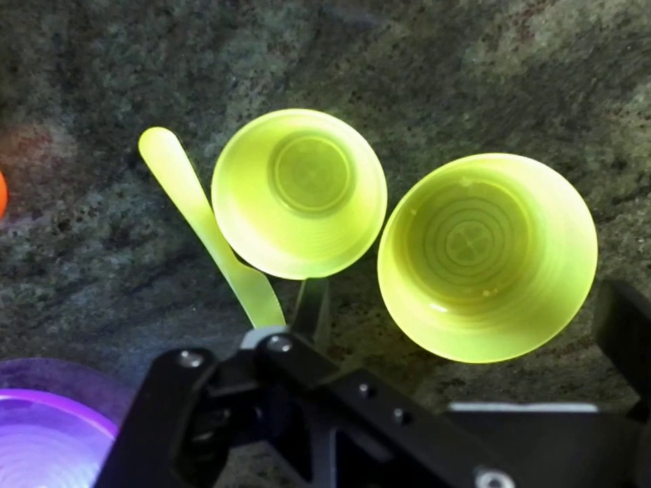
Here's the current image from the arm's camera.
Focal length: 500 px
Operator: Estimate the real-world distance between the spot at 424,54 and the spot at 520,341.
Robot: About 17.4 cm.
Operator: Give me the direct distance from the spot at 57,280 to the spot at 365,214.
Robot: Estimated: 19.9 cm.
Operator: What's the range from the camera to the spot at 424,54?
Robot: Looks like 28.1 cm.
